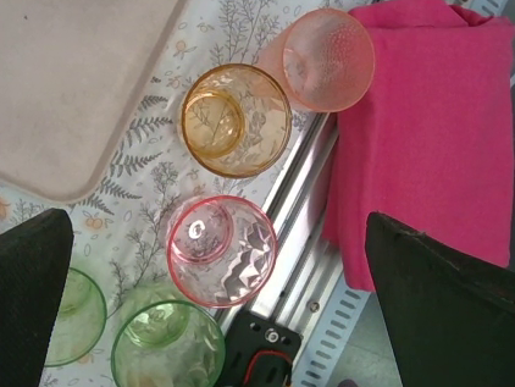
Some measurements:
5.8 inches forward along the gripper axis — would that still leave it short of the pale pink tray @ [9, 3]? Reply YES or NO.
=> YES.
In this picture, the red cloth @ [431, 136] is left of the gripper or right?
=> Right.
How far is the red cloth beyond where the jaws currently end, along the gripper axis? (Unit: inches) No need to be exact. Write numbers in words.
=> Nine inches.
